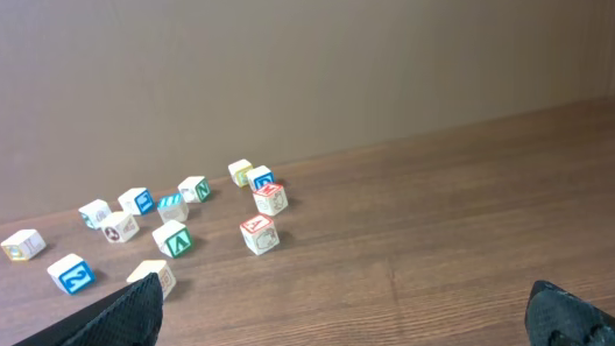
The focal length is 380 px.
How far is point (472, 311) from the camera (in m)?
0.31
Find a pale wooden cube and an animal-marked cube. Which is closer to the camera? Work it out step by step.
Pale wooden cube: pixel (119, 225), depth ≈ 50.0 cm
Animal-marked cube: pixel (259, 228), depth ≈ 42.2 cm
Compare the depths: 42.2 < 50.0
Closer: animal-marked cube
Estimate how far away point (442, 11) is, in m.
0.56
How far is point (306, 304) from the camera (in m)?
0.35
